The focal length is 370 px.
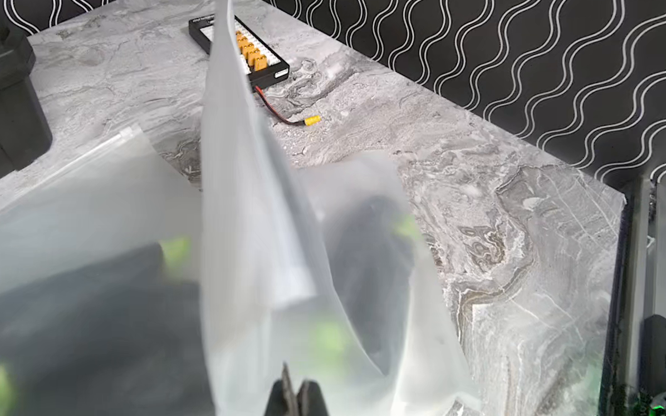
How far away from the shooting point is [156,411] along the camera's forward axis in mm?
249

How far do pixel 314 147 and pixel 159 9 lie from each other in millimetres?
309

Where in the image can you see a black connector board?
(239,49)

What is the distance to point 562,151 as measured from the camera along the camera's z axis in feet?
1.767

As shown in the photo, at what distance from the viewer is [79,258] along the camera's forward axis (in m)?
0.290

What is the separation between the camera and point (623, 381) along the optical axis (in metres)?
0.345

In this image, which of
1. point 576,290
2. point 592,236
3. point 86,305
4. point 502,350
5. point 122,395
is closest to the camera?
point 122,395

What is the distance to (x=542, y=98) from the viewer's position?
0.510 meters

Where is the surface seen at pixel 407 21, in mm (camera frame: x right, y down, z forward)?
(104, -251, 537)

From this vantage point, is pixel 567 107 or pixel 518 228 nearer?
pixel 518 228

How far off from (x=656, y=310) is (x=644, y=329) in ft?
0.106

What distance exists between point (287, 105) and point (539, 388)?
0.357m

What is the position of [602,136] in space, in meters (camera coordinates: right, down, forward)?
(0.337, -0.086, 0.501)

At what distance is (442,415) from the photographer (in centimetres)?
29.2

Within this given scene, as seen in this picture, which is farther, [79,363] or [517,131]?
[517,131]

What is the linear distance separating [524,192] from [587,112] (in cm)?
14.1

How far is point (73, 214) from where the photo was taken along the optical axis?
30.6 centimetres

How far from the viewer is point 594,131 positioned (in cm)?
50.3
